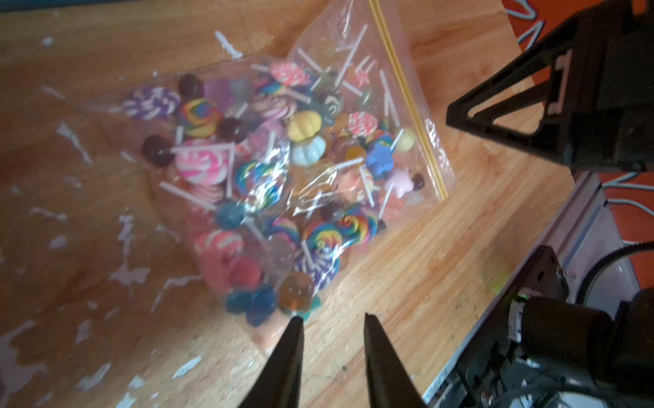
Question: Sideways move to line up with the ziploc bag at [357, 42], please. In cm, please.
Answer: Right 2.0 centimeters.

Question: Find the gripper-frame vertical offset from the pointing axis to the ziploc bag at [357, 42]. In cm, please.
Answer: Up 10.8 centimeters.

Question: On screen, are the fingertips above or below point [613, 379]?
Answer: Above.

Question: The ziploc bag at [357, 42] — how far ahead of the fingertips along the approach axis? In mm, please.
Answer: Roughly 146 millimeters.

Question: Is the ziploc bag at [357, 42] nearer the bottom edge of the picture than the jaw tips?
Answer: No.

